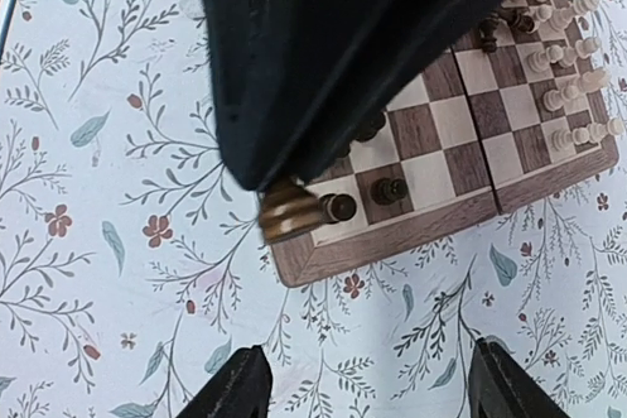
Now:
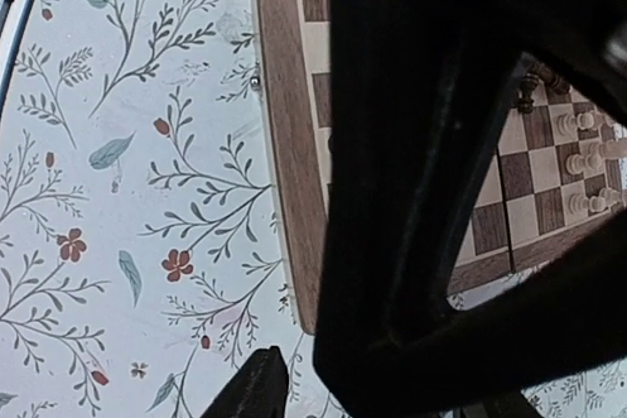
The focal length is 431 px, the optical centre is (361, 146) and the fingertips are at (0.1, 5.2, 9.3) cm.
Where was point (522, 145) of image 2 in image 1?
[492, 84]
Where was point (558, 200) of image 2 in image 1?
[539, 137]
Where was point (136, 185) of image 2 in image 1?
[115, 157]
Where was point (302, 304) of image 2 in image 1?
[282, 262]
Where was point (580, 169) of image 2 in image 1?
[559, 104]
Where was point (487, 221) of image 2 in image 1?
[464, 161]
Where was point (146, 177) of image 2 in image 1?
[124, 149]
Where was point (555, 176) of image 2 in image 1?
[533, 113]
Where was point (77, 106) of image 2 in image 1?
[58, 92]
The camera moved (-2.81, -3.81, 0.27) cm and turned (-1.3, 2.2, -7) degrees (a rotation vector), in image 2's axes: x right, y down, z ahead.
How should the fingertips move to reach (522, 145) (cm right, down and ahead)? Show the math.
Match in image 1: (492, 84)
Lens distortion: small
Without the rotation = (492, 84) rotated by (1.3, -2.2, 7) degrees = (482, 90)
Shift in y = 90 - 145 = -55 px
Pixels from centre = 90 - 146 = -56 px
Depth = (focal length × move down - pixels from centre × move ahead) / shift = (431 × (-3.81) - (-56) × 0.27) / (-55) = (-1642.11 - (-15.12)) / (-55) = -1626.99 / (-55) = 29.6 cm
Right of the camera ≈ 11.6 cm
Down from the camera ≈ 0.0 cm
From the fingertips = (right, down, depth) - fingertips = (11.6, 0.0, 29.6) - (0.1, 5.2, 9.3) = (11.5, -5.2, 20.3) cm
Would closing now pinch that exact spot? no
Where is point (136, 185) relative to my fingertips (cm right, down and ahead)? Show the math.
Match in image 1: (115, 157)
Lens distortion: too large to triangulate
Depth by eye ≈ 21.6 cm
Right of the camera ≈ -12.4 cm
Down from the camera ≈ 2.1 cm
From the fingertips = (right, down, depth) - fingertips = (-12.4, 2.1, 21.6) - (0.1, 5.2, 9.3) = (-12.5, -3.1, 12.3) cm
Would closing now pinch that exact spot? no
